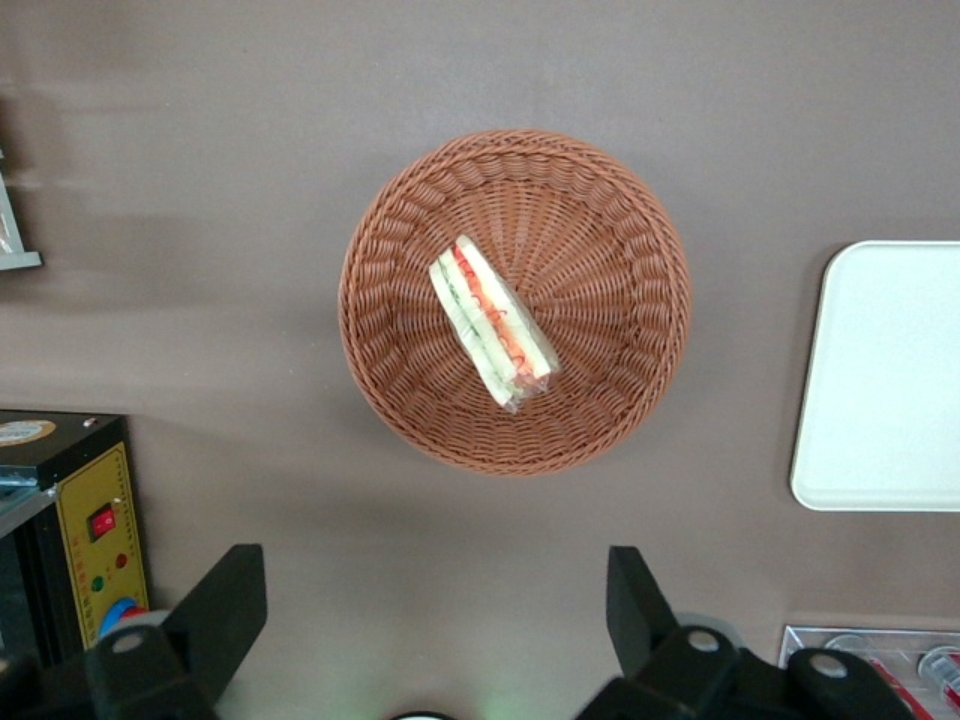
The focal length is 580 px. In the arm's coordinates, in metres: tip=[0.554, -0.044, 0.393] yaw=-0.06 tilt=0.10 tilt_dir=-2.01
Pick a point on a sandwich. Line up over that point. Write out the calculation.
Sandwich: pixel (494, 326)
Going straight down, the gripper lands at: (479, 338)
Offset right in the picture ≈ 0.011 m
Offset up in the picture ≈ 0.009 m
Picture right, in the arm's axes = (cos(yaw), sin(yaw)) = (cos(-0.06), sin(-0.06)) = (0.998, -0.060)
Picture up, in the arm's axes = (-sin(yaw), cos(yaw)) = (0.060, 0.998)
Move = offset right · picture right + offset up · picture up = 0.011 · (0.998, -0.060) + 0.009 · (0.060, 0.998) = (0.012, 0.008) m
New position = tip + move = (0.554, -0.044) + (0.012, 0.008) = (0.566, -0.036) m
Distance to move = √(0.012² + 0.008²) = 0.014 m
Lined up already (within 0.02 m)? 0.014 < 0.02, so yes
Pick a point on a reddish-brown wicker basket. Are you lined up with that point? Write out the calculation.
Reddish-brown wicker basket: pixel (615, 225)
Going straight down, the gripper lands at: (479, 338)
Offset right in the picture ≈ 0.115 m
Offset up in the picture ≈ 0.083 m
Picture right, in the arm's axes = (cos(yaw), sin(yaw)) = (cos(-0.06), sin(-0.06)) = (0.998, -0.060)
Picture up, in the arm's axes = (-sin(yaw), cos(yaw)) = (0.060, 0.998)
Move = offset right · picture right + offset up · picture up = 0.115 · (0.998, -0.060) + 0.083 · (0.060, 0.998) = (0.120, 0.076) m
New position = tip + move = (0.554, -0.044) + (0.120, 0.076) = (0.674, 0.032) m
Distance to move = √(0.120² + 0.076²) = 0.142 m
Lined up (within 0.02 m)? 0.142 ≥ 0.02, so no
